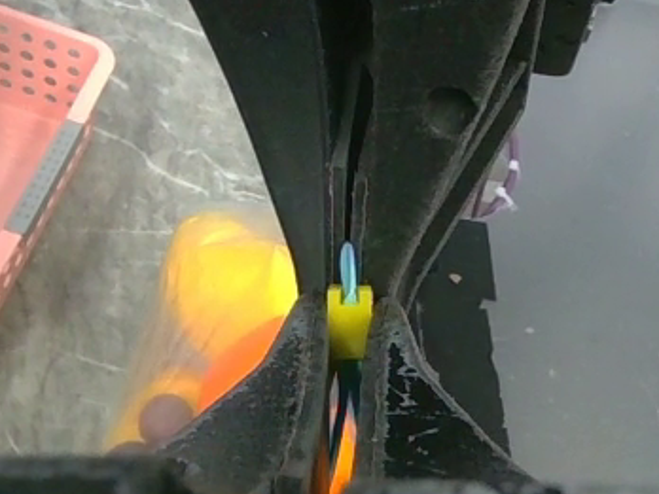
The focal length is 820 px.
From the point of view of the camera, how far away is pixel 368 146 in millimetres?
132

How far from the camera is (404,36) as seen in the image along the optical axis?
0.356 ft

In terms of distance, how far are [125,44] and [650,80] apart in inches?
18.76

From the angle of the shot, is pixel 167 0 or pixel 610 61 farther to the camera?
pixel 610 61

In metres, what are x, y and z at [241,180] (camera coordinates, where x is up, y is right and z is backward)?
(0.047, -0.060, -0.580)

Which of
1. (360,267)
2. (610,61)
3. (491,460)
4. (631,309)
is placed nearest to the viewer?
(491,460)

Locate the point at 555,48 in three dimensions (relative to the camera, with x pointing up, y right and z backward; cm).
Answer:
(4.0, 4.5, -16.0)

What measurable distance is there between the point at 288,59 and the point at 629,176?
24.29 inches

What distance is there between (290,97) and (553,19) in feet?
0.18

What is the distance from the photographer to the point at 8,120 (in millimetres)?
557

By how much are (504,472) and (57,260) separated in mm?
477

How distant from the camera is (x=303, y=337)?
0.12 meters

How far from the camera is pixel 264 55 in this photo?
4.70 inches

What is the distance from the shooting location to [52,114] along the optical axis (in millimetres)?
561

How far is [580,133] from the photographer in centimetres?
68.9

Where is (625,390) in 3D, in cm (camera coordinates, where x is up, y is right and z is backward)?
(-10.1, 20.8, -56.2)

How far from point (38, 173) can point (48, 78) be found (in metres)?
0.11

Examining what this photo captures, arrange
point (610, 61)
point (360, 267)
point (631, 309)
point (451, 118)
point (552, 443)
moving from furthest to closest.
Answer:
point (610, 61)
point (631, 309)
point (552, 443)
point (360, 267)
point (451, 118)

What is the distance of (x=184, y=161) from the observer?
1.894 ft

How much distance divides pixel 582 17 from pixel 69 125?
37.6 cm

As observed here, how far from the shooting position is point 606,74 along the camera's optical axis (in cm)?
74.1

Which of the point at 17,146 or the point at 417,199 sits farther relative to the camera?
the point at 17,146

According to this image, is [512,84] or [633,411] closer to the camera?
[512,84]
